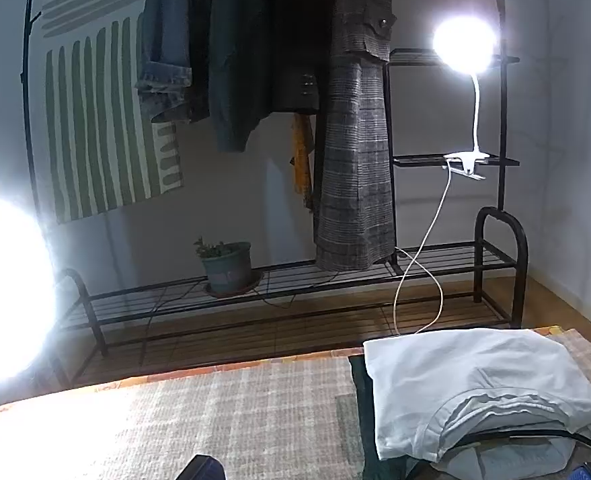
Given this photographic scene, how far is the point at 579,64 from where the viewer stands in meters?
1.131

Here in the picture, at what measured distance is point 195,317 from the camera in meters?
1.567

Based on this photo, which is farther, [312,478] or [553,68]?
[553,68]

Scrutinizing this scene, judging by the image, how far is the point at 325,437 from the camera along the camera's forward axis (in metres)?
0.435

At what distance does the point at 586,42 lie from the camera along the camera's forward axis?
105.8 centimetres

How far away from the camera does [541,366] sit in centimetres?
41.8

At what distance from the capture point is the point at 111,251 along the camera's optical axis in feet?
5.311

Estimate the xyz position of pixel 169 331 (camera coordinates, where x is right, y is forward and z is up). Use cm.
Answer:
(-48.9, 149.8, -32.0)

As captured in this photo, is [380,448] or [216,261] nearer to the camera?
[380,448]

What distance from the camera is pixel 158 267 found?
1647mm

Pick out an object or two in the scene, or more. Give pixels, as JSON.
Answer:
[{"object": "black coat rack", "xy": [385, 118]}]

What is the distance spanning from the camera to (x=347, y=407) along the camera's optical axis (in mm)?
485

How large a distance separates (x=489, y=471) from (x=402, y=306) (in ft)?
3.744

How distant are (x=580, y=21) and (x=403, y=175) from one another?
929 mm

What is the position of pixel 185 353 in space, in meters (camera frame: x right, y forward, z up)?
(-0.385, 1.340, -0.362)

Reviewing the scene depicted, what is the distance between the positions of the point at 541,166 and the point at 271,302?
123.3 cm

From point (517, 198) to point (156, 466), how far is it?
1.611 meters

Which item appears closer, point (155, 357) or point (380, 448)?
point (380, 448)
